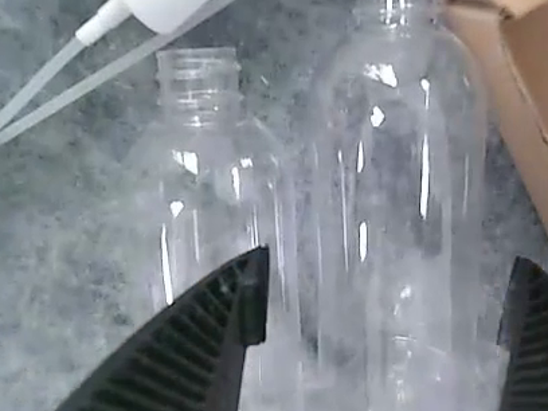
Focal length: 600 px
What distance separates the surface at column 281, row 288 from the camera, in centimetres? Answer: 19.6
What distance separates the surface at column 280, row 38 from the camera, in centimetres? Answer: 17.3
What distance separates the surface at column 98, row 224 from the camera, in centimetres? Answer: 19.0
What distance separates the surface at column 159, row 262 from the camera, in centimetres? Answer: 19.2
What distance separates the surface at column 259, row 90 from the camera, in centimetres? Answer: 17.9
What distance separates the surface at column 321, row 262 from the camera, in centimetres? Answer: 19.3
